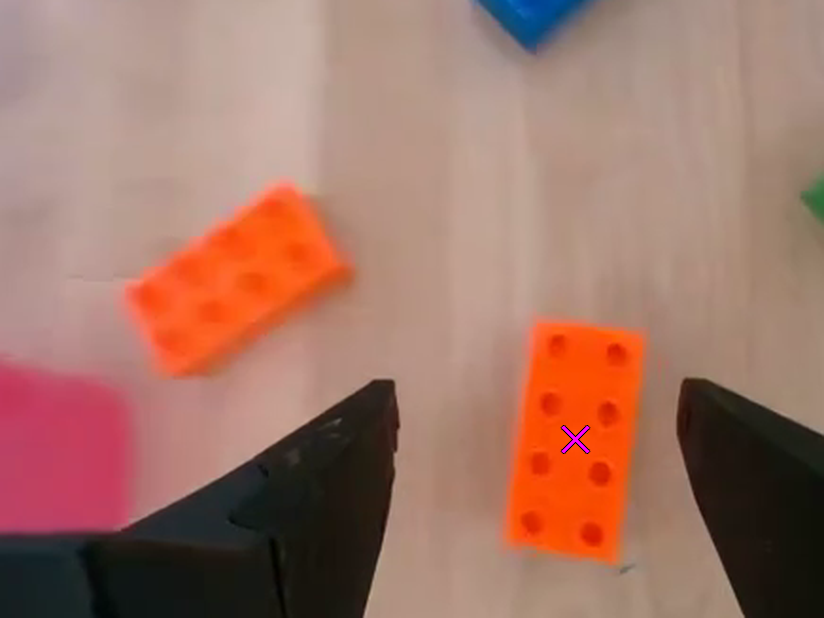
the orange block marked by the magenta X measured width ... 1.2 inches
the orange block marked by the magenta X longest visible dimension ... 2.5 inches
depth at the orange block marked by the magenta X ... 6.6 inches
